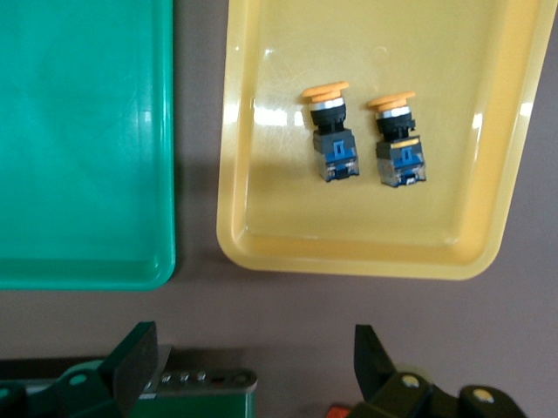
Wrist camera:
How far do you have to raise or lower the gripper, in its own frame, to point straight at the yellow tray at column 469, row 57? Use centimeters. Up by 18.2 centimeters
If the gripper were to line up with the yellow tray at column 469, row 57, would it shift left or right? Right
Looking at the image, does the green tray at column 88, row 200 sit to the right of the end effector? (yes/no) No
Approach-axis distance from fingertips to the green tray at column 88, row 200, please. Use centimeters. 14.7 centimeters
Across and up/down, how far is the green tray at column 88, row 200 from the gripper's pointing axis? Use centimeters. Left by 16.2 centimeters; up by 5.2 centimeters
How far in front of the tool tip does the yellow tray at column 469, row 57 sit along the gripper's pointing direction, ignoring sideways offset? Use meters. 0.162 meters
